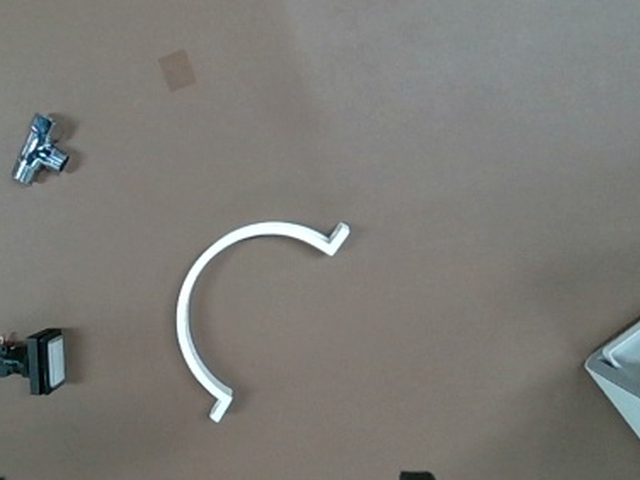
camera range to the spot at (157, 68) - 53.7 centimetres
true distance the spot at (157, 68) to the spot at (491, 196) - 30.0 centimetres
the spot at (242, 290) camera distance - 56.3 centimetres
the spot at (118, 80) range from camera - 53.5 centimetres
the spot at (89, 375) camera distance - 55.7 centimetres
the spot at (89, 375) distance from the spot at (118, 80) - 25.4 centimetres
the spot at (491, 196) camera depth - 57.6 centimetres
straight-line distance the spot at (191, 67) to the spot at (358, 312) - 25.1 centimetres
